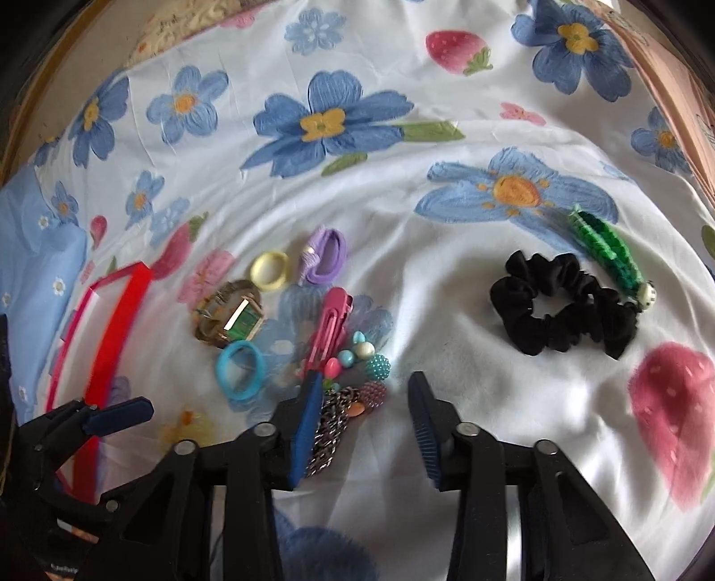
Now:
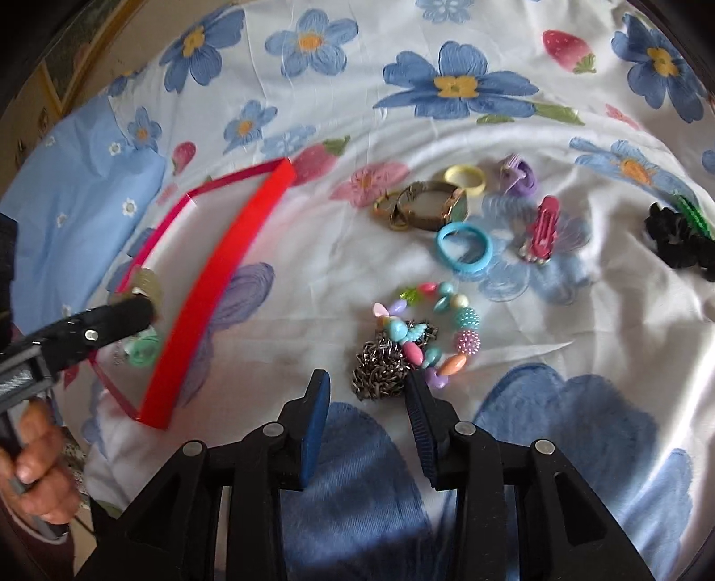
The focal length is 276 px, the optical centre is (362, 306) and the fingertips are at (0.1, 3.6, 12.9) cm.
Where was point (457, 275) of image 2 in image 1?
[230, 403]
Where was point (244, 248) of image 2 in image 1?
[116, 357]
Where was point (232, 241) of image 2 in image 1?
[106, 350]
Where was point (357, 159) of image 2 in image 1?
[206, 244]
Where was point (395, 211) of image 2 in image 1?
[198, 326]
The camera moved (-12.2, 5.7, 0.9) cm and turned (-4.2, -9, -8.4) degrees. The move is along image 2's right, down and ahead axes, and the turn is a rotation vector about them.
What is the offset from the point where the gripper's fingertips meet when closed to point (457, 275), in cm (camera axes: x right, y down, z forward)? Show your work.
Match in image 1: (230, 403)
Lens distortion: too large to triangulate
Estimated depth ≈ 15.9 cm
Right of the camera ≈ 5.7 cm
Down from the camera ≈ -1.9 cm
From the fingertips = (right, down, depth) - fingertips = (5.7, -1.9, 15.9) - (0.1, 3.6, 12.9) = (5.6, -5.5, 3.0) cm
Would the fingertips close on that exact spot? no
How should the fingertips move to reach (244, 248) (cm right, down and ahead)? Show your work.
Match in image 1: (116, 357)
Lens distortion: too large to triangulate
Estimated depth ≈ 22.5 cm
Right of the camera ≈ -10.4 cm
Down from the camera ≈ -5.1 cm
From the fingertips = (right, down, depth) - fingertips = (-10.4, -5.1, 22.5) - (0.1, 3.6, 12.9) = (-10.5, -8.7, 9.6) cm
Would the fingertips close on that exact spot? no
